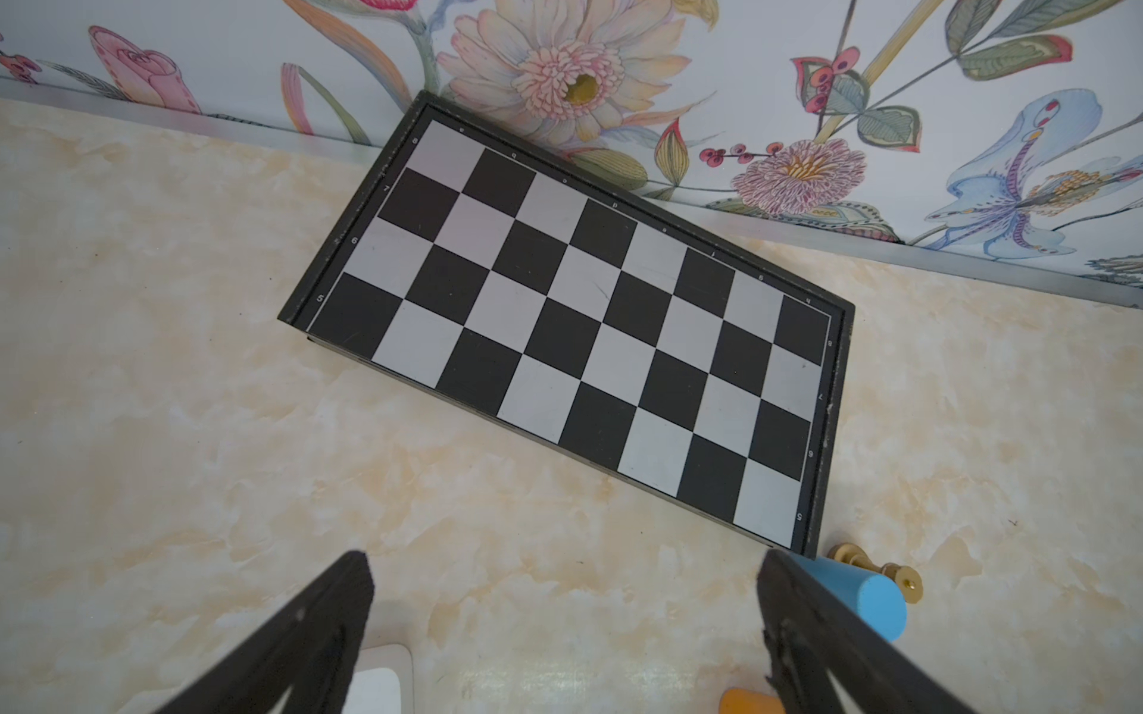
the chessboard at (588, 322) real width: 15.6 cm
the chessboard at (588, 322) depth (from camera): 23.6 cm
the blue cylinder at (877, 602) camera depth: 20.6 cm
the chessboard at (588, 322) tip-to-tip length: 31.3 cm
